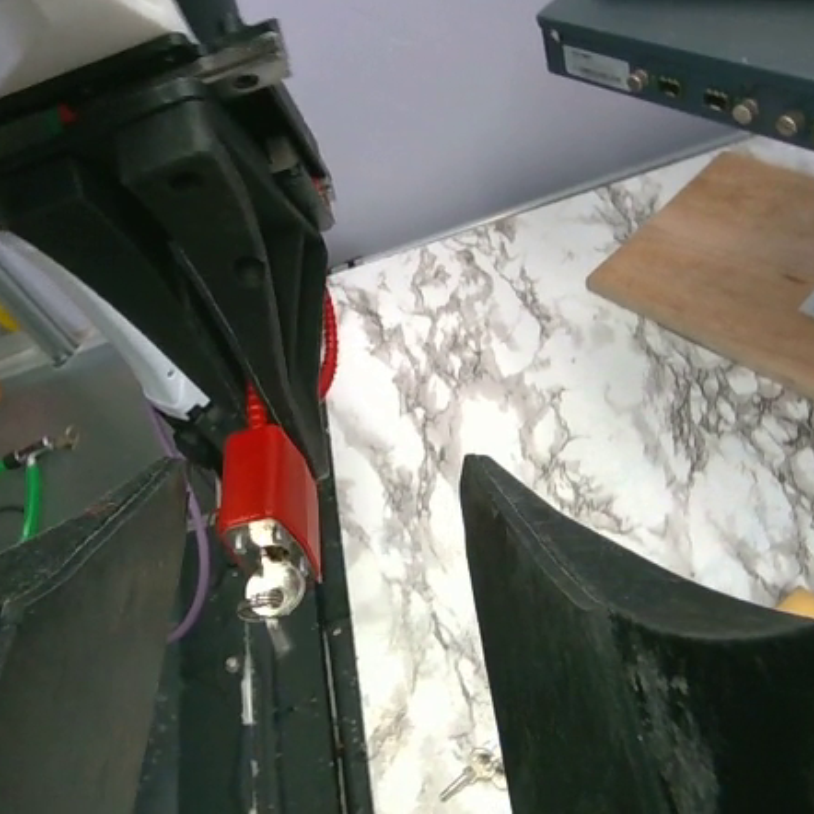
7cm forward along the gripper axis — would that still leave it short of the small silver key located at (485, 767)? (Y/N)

N

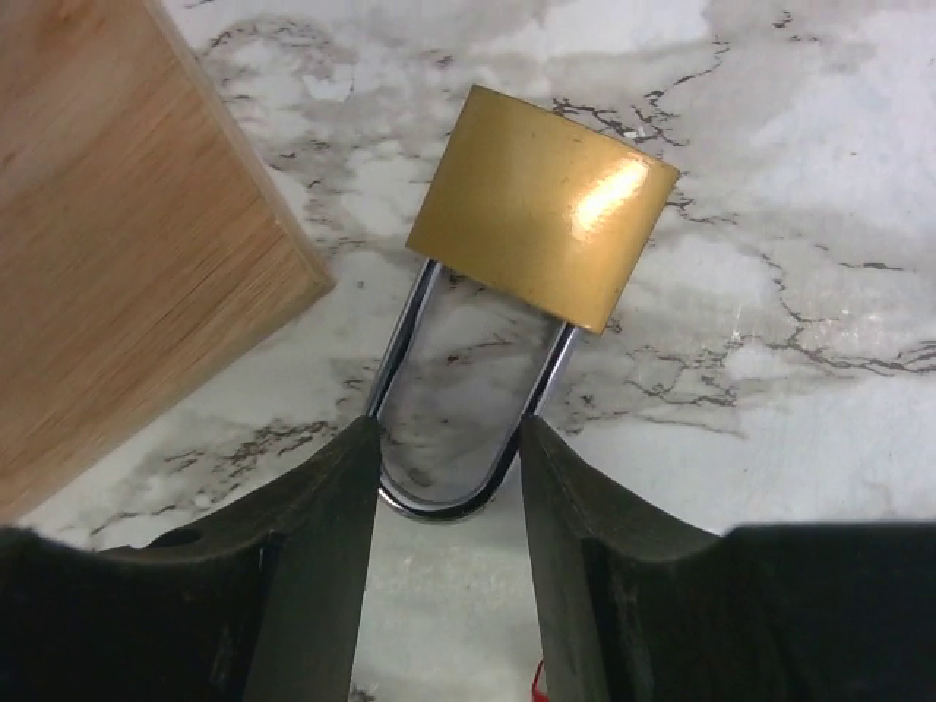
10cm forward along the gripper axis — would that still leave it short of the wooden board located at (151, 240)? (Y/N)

N

